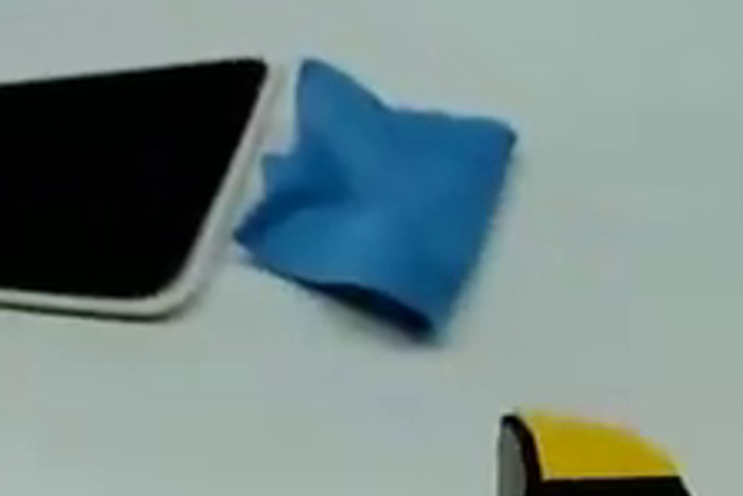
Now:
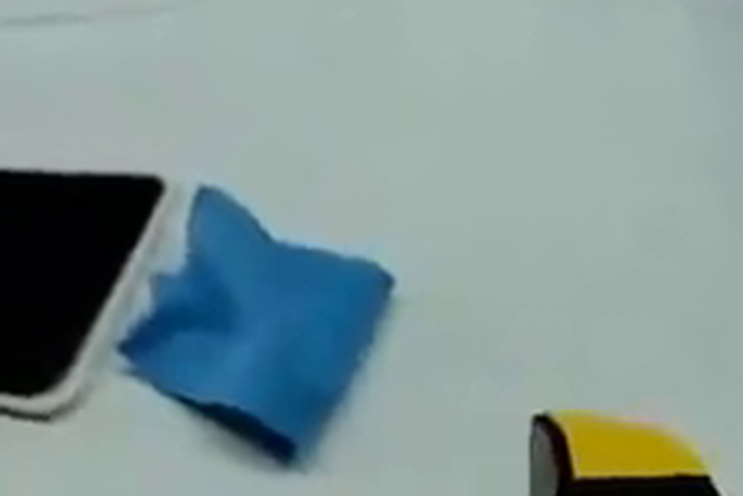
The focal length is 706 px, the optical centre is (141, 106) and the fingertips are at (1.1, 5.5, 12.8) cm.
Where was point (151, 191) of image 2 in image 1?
[254, 74]
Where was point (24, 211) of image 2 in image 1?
[125, 112]
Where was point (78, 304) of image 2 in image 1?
[189, 201]
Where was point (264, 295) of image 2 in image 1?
[382, 165]
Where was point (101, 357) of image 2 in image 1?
[217, 250]
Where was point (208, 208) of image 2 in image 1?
[314, 83]
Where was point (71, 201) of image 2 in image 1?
[172, 95]
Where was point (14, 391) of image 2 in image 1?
[128, 294]
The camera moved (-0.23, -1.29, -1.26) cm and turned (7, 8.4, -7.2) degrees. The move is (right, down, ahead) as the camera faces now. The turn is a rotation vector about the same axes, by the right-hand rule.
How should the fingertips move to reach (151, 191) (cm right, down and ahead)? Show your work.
Same point in image 1: (254, 74)
Lens distortion: small
With the camera's turn undone = (254, 74) rotated by (-7, -8.4, 7.2) degrees = (148, 168)
Parallax in y = 168 − 191 = -23 px
Pixels from centre = 168 − 106 = 62 px
Depth = (focal length × move down − pixels from centre × move ahead) / parallax = (706 × (-1.29) − 62 × (-1.26)) / (-23) = (-910.74 − (-78.12)) / (-23) = -832.62 / (-23) = 36.2 cm
Right of the camera = (x − centre x) × depth / focal length = (151 − 141) × 36.2 / 706 = 0.5 cm
Down from the camera = (y − centre y) × depth / focal length = (191 − 106) × 36.2 / 706 = 4.4 cm
Offset = (right, down, depth) − fingertips = (0.5, 4.4, 36.2) − (1.1, 5.5, 12.8) = (-0.6, -1.1, 23.4) cm
Between the fingers? no
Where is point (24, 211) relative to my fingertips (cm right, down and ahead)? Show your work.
Same point in image 1: (125, 112)
Lens distortion: too large to triangulate
Estimated depth ≈ 35.7 cm
Right of the camera = (x − centre x) × depth / focal length = (24 − 141) × 35.7 / 706 = -5.9 cm
Down from the camera = (y − centre y) × depth / focal length = (211 − 106) × 35.7 / 706 = 5.3 cm
Offset = (right, down, depth) − fingertips = (-5.9, 5.3, 35.7) − (1.1, 5.5, 12.8) = (-7.0, -0.2, 22.9) cm
Between the fingers? no
